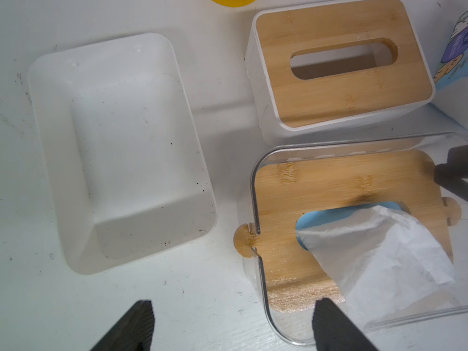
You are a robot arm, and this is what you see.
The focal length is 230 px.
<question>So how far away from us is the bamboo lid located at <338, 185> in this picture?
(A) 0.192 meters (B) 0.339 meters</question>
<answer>A</answer>
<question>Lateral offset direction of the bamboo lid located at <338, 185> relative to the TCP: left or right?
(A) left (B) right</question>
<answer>B</answer>
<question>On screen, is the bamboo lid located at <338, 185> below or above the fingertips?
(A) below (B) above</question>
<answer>B</answer>
